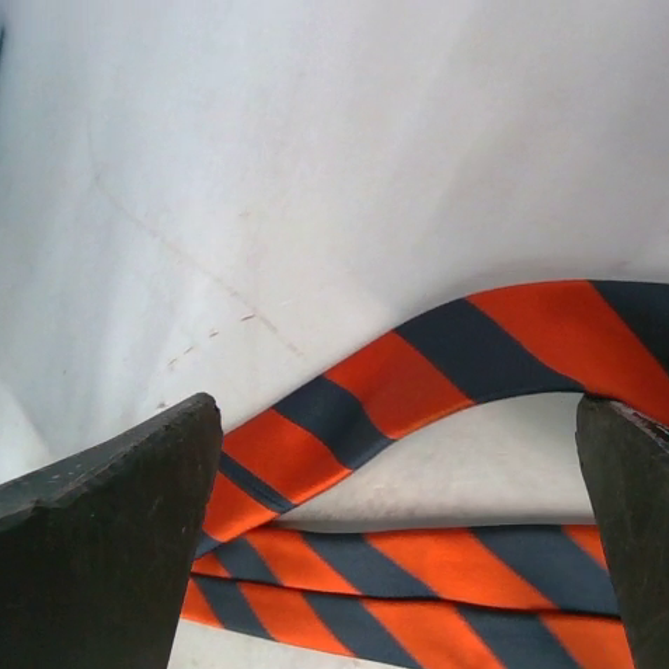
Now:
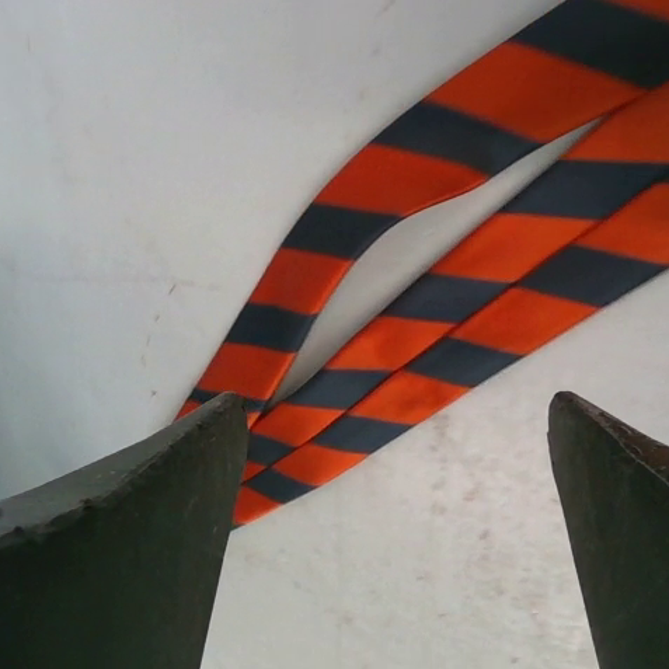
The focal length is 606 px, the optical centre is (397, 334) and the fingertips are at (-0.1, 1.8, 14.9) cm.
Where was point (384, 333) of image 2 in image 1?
[459, 553]
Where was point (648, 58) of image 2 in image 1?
out of view
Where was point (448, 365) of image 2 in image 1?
[516, 647]
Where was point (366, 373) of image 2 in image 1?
[409, 578]
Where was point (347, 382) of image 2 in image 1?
[381, 569]
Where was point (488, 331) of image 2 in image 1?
[595, 651]
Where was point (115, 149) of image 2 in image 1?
[278, 128]
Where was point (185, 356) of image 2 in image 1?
[219, 394]
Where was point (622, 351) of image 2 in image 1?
out of view
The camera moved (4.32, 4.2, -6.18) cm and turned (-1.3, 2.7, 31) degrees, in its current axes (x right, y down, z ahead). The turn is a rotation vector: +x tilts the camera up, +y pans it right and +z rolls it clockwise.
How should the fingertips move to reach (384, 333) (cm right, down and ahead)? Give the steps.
Match in image 1: (459, 553)
Lens distortion: small
With the camera's turn undone = (459, 553) rotated by (1.3, -2.7, -31) degrees = (530, 482)
Parallax in y = 482 - 333 = 149 px
Pixels from centre = 482 - 334 = 148 px
Depth = (focal length · move down - pixels from centre · move ahead) / parallax = (606 · 4.2 - 148 · (-6.18)) / 149 = (2545.2 - (-914.64)) / 149 = 3459.84 / 149 = 23.2 cm
Right of the camera = (x - centre x) · depth / focal length = (384 - 397) · 23.2 / 606 = -0.5 cm
Down from the camera = (y - centre y) · depth / focal length = (333 - 334) · 23.2 / 606 = 0.0 cm
From the fingertips = (right, down, depth) - fingertips = (-0.5, 0.0, 23.2) - (-0.1, 1.8, 14.9) = (-0.4, -1.8, 8.3) cm
Between the fingers? no
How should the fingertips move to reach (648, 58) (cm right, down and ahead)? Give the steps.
Match in image 1: out of view, so can't triangulate
Depth by eye ≈ 17.2 cm
Right of the camera = (x - centre x) · depth / focal length = (648 - 397) · 17.2 / 606 = 7.1 cm
Down from the camera = (y - centre y) · depth / focal length = (58 - 334) · 17.2 / 606 = -7.8 cm
From the fingertips = (right, down, depth) - fingertips = (7.1, -7.8, 17.2) - (-0.1, 1.8, 14.9) = (7.2, -9.6, 2.3) cm
Between the fingers? no
